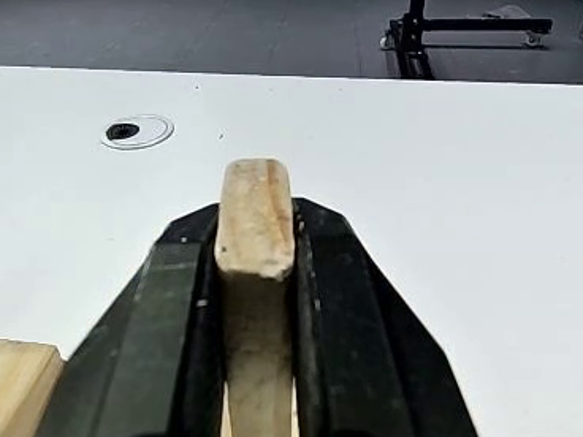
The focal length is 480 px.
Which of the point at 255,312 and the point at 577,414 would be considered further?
the point at 577,414

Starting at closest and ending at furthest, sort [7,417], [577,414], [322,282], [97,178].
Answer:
[322,282], [7,417], [577,414], [97,178]

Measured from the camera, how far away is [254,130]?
32.5cm

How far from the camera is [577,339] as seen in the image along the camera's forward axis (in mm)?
210

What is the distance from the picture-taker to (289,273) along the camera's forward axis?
74mm

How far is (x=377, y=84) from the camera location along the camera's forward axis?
369 millimetres

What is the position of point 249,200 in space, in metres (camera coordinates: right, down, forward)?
(-0.008, -0.003, 0.087)

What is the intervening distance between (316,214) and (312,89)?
29.8 cm

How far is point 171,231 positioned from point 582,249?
229 millimetres

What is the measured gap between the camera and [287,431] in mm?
92

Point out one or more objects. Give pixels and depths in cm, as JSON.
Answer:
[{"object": "short crossbar", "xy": [254, 205], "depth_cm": 8.7}]

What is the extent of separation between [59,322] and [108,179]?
106 millimetres

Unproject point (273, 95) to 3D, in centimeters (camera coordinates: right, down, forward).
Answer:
(-1.4, -9.3, 35.9)

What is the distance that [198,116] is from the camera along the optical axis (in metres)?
0.338

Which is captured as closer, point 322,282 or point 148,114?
point 322,282

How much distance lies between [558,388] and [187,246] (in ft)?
0.572

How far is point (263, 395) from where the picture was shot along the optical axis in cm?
8.6

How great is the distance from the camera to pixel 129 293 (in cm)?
6.6
